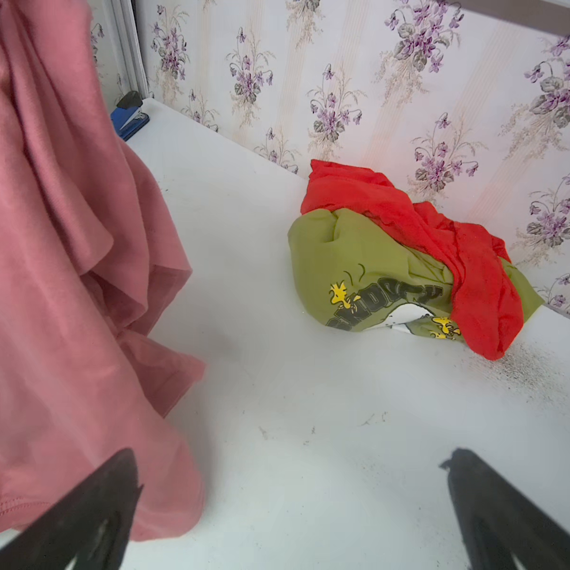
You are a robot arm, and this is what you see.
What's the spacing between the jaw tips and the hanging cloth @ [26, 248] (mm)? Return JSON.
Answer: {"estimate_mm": 135}
